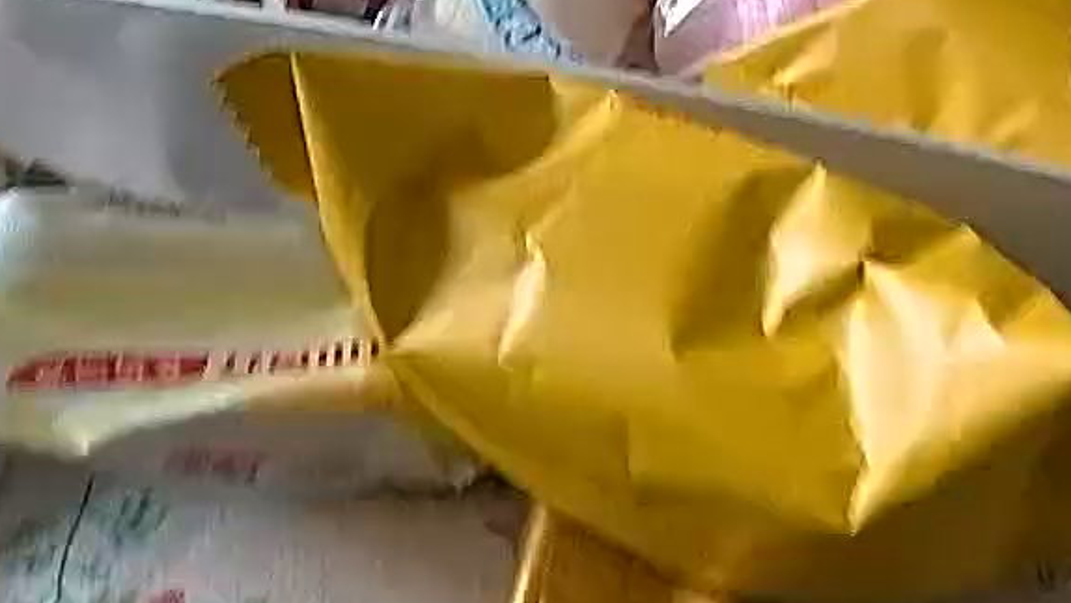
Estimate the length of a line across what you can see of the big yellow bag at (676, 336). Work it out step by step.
True size ≈ 4.7 cm
Endpoints: (597, 530), (755, 143)
Apparent size = √((755 - 597)² + (530 - 143)²) = 418 px
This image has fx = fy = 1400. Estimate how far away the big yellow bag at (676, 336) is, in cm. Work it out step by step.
Distance = focal length · true size / apparent size = 1400 · 4.7 / 418 = 15.7 cm
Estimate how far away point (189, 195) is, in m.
0.24
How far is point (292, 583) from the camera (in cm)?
18.7
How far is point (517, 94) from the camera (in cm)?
16.4
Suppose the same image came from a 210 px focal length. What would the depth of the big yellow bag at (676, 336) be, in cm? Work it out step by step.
Distance = focal length · true size / apparent size = 210 · 4.7 / 418 = 2.4 cm
